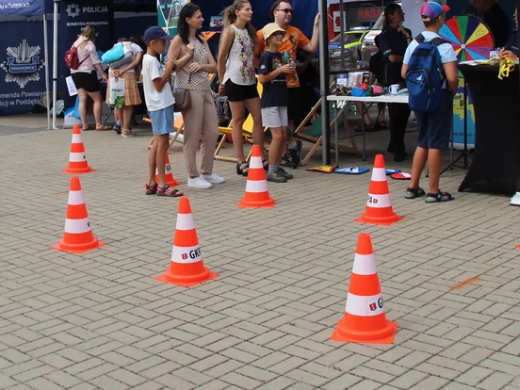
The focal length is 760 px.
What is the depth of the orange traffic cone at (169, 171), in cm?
846.9
